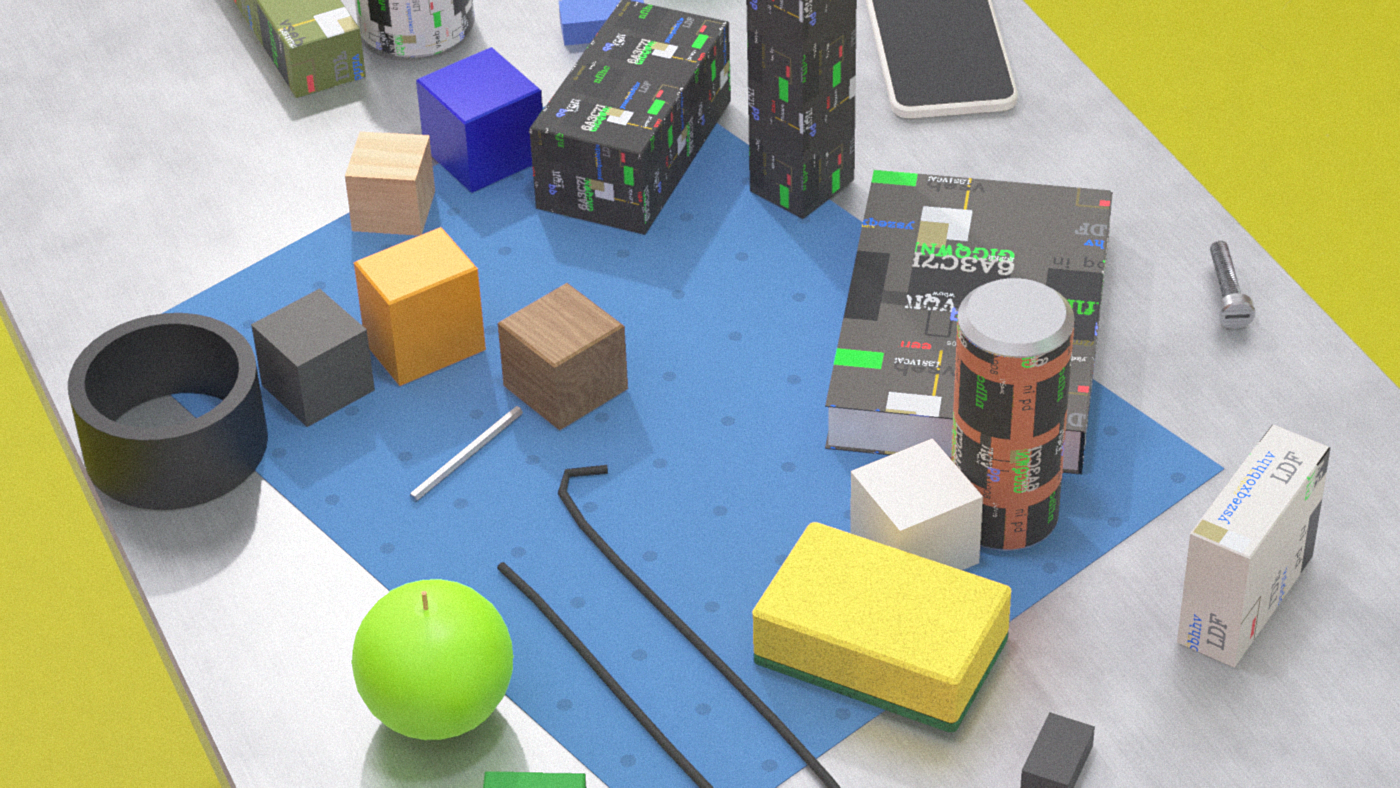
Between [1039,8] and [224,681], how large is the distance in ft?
5.304

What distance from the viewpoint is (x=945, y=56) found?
1719 mm

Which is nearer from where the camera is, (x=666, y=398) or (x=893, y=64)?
(x=666, y=398)

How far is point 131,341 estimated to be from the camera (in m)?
1.505

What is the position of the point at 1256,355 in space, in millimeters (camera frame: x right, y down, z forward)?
(286, -20, 1539)

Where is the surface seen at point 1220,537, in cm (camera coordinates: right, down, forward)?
(23.3, 6.4, 134.3)

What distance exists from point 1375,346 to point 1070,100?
2.825ft

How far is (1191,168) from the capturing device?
2.653 metres

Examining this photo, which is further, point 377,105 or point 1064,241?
point 377,105

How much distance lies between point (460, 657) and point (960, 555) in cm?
25.4

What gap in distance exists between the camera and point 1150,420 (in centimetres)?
150.5

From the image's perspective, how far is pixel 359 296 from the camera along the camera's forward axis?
1.536 m

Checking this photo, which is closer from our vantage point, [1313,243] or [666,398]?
[666,398]

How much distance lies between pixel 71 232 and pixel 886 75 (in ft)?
1.524

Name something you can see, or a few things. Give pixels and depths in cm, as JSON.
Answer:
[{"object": "book", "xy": [925, 288], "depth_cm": 153.7}]

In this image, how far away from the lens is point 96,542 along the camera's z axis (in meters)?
2.348

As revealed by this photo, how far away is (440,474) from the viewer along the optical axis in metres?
1.483

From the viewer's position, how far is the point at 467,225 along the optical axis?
64.18 inches
